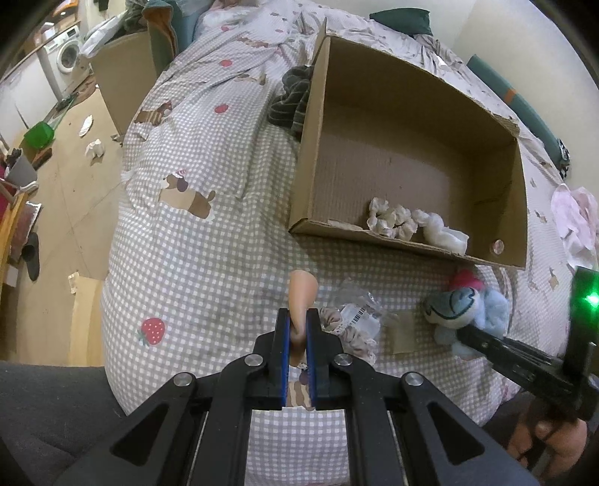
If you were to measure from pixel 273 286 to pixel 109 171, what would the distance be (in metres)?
1.09

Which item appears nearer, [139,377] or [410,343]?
[139,377]

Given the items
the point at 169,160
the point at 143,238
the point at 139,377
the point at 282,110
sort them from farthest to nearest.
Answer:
the point at 282,110 > the point at 169,160 > the point at 143,238 > the point at 139,377

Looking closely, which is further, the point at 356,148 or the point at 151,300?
the point at 356,148

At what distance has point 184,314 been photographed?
179 millimetres

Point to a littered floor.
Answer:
(75, 168)

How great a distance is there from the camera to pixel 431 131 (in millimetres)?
250

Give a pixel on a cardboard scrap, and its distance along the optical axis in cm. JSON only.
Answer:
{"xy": [406, 332], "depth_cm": 20.0}

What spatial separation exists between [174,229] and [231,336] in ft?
0.38

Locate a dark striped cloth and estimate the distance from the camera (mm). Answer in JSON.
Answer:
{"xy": [294, 101], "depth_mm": 252}

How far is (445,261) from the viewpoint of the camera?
24.0 centimetres

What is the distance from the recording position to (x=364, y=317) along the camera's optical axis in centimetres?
19.2

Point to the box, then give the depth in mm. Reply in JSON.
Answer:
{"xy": [314, 149], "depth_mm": 139}

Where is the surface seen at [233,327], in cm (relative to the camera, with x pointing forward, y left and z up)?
(18.5, 5.4, -6.3)

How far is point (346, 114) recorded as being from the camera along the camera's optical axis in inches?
9.72

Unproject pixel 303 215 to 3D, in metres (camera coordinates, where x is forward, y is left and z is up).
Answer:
(0.149, -0.004, 0.025)

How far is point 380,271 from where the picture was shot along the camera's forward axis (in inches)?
8.61

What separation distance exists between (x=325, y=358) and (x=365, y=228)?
18.3cm

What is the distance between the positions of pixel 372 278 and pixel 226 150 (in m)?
0.22

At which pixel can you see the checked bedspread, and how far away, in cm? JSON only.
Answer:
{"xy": [194, 261], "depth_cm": 19.7}

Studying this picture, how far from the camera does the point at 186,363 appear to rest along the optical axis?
0.16 meters

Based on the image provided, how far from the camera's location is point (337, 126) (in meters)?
0.24
